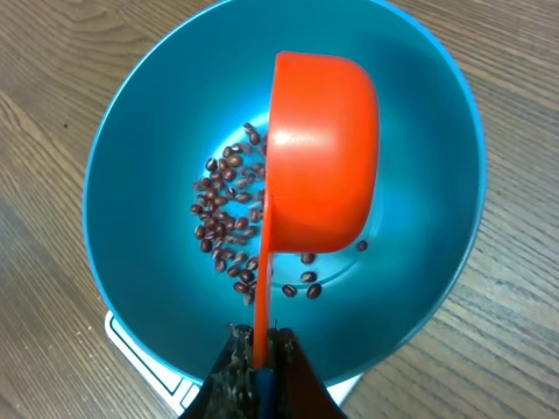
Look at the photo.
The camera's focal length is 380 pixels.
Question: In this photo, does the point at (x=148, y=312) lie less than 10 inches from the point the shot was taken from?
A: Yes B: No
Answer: A: Yes

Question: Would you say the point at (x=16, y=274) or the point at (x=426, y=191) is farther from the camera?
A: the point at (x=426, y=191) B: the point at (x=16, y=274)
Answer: B: the point at (x=16, y=274)

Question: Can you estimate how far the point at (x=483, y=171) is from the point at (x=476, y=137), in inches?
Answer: 0.5 inches

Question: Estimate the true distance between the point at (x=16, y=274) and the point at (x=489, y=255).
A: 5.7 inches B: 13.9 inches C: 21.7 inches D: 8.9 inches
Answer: B: 13.9 inches

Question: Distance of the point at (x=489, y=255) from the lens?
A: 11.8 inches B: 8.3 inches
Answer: B: 8.3 inches

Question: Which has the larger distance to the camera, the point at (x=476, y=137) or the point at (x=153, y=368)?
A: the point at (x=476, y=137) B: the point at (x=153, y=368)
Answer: B: the point at (x=153, y=368)

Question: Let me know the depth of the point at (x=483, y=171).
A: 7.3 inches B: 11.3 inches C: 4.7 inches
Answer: C: 4.7 inches

